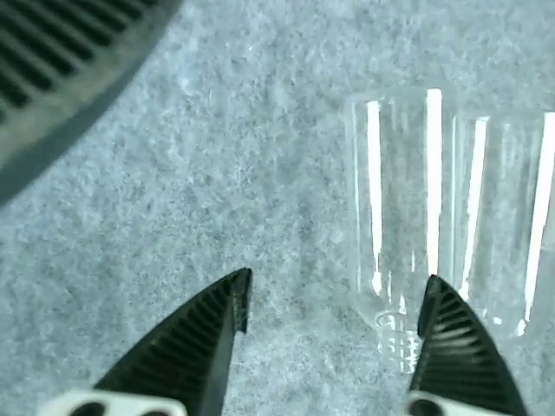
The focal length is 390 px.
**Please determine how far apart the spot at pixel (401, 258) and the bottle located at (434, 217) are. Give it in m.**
0.024 meters

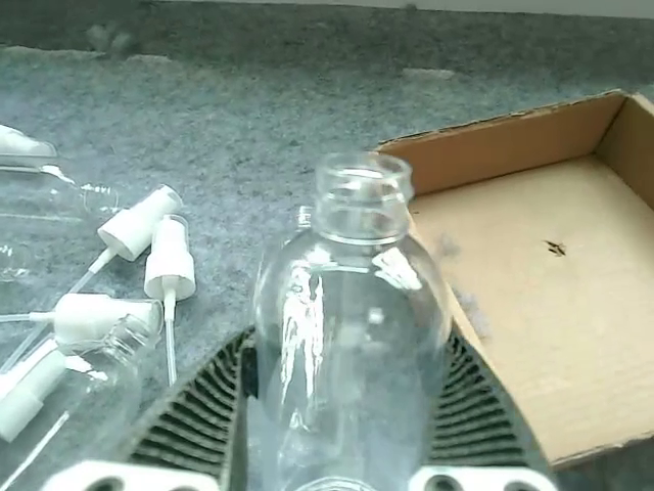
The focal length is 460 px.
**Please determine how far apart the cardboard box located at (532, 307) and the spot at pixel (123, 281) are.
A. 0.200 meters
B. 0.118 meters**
A

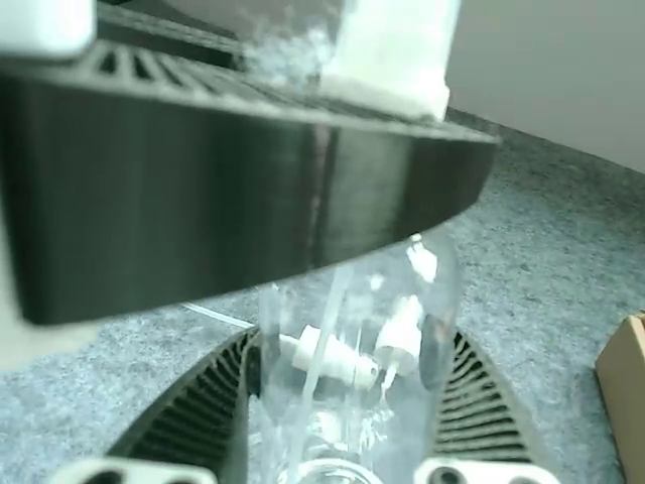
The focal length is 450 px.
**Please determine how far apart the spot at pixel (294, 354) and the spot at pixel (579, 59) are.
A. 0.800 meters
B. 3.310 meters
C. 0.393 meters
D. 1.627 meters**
C

